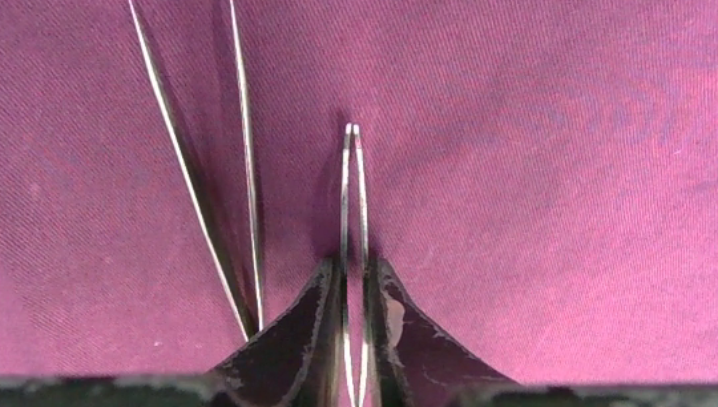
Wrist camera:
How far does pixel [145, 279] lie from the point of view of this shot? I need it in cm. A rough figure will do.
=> around 14 cm
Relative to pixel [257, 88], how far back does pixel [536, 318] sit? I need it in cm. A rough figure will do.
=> around 6 cm
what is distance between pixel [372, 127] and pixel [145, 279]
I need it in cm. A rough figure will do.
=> around 7 cm
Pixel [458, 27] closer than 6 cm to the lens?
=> no
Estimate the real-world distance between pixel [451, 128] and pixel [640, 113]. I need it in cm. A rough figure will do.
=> around 5 cm
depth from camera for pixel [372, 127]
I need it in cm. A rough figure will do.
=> around 13 cm
